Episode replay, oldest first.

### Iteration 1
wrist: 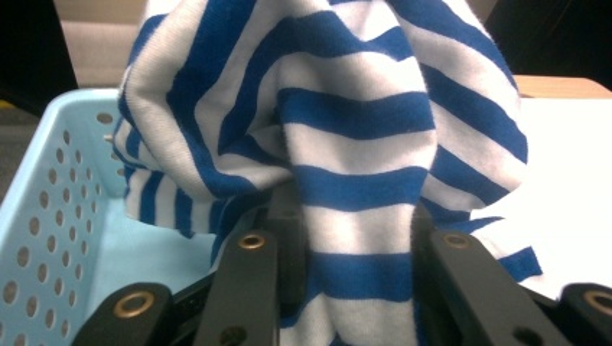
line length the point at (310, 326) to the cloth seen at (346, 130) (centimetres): 5
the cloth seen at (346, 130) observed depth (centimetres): 8
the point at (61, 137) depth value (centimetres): 17

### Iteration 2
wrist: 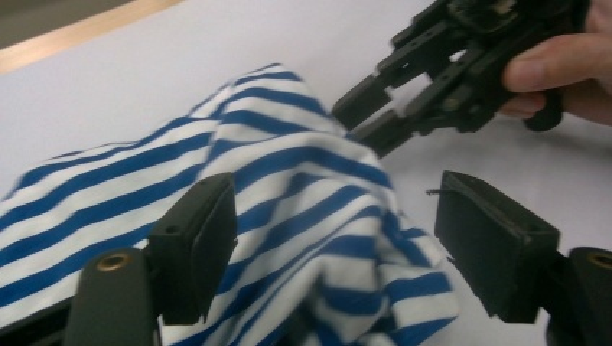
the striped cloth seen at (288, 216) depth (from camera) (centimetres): 16
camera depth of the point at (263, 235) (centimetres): 15
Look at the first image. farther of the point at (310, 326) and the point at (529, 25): point at (529, 25)
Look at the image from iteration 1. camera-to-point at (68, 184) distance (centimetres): 18
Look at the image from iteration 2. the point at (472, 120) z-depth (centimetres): 18
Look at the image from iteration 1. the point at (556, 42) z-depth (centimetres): 120
